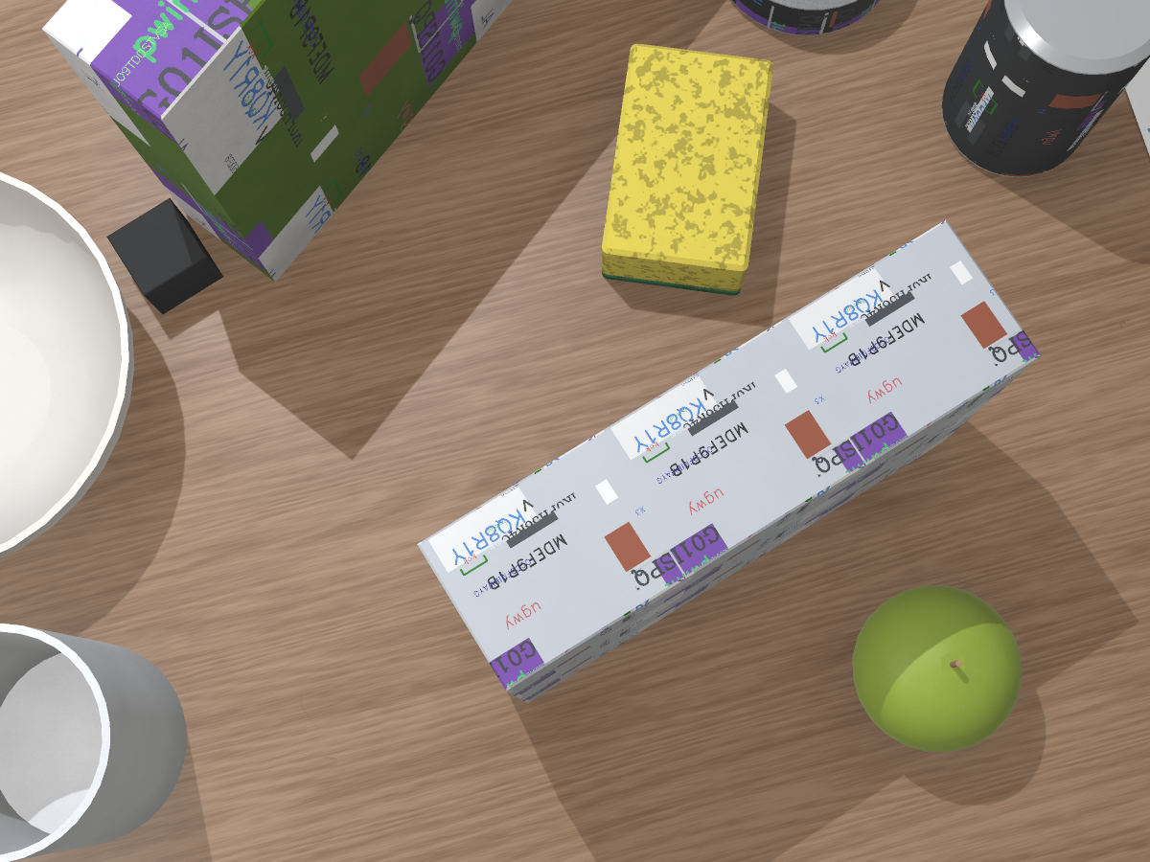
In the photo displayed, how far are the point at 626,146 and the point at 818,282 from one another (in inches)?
4.24

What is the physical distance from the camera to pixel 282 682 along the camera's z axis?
68.9cm

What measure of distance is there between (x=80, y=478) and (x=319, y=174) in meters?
0.16

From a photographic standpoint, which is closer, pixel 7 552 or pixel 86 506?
pixel 7 552

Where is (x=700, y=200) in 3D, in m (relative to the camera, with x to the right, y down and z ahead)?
(0.053, -0.098, 0.685)

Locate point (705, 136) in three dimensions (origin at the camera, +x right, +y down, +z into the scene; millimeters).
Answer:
(56, -127, 690)

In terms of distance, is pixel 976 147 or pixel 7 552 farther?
pixel 976 147

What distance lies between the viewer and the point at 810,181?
0.73 metres

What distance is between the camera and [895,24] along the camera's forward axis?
743 millimetres

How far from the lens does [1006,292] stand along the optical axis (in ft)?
2.35

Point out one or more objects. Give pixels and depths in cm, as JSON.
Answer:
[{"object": "block", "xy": [165, 257], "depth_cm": 69.3}, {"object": "box", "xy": [728, 463], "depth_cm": 54.0}]

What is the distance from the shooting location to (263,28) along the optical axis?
55.3 cm

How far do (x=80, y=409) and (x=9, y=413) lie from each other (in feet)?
0.11

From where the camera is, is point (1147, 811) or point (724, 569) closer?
point (724, 569)

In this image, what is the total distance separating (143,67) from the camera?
53.7 cm

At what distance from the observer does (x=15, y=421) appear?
70.8 centimetres

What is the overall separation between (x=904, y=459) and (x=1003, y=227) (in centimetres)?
14.2

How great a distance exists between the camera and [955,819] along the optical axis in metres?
0.67
